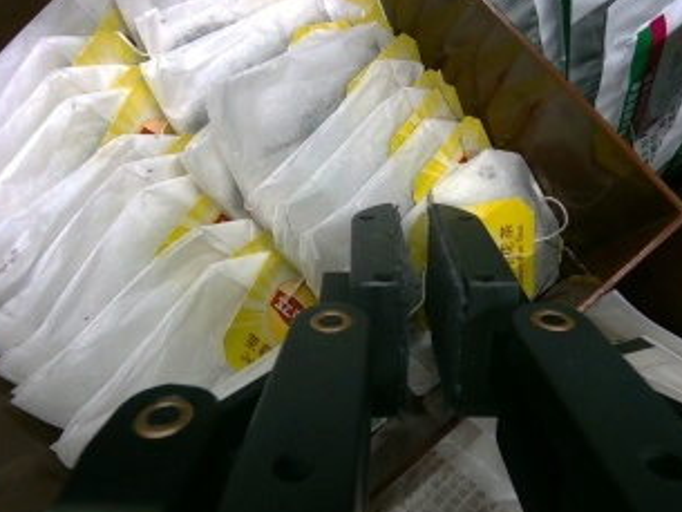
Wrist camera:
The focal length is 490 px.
Query: What distance separates the point at (79,262) from the camera?
Result: 0.106m
Query: Would you say the point at (455,235) or the point at (14,144) is farther from the camera?
Result: the point at (14,144)
Query: The point at (642,112) — depth?
Result: 0.096m
Query: Checking: how far is the point at (68,74) from my camera right now?
Result: 0.112m
